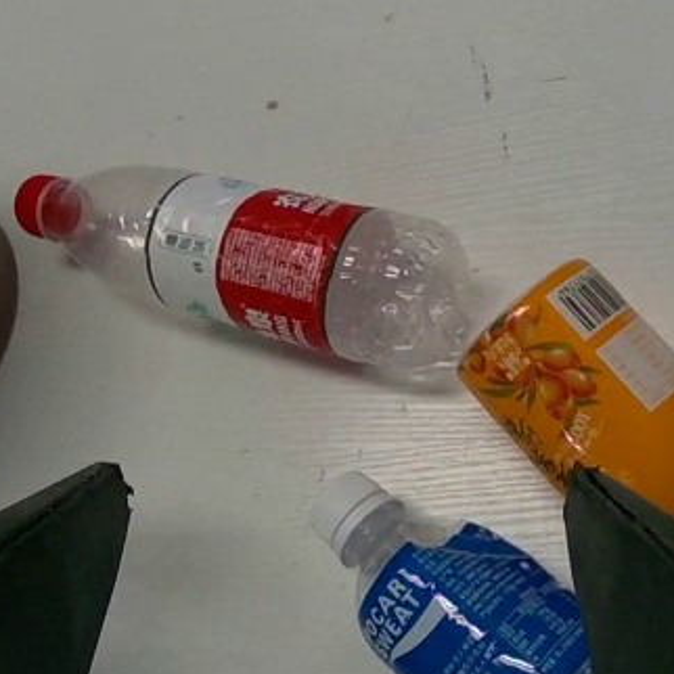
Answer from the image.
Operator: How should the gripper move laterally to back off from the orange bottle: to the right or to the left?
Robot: Left
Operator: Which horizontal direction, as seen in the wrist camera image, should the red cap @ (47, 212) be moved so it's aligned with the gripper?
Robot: Right
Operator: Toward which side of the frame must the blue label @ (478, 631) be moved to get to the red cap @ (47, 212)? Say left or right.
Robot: Left
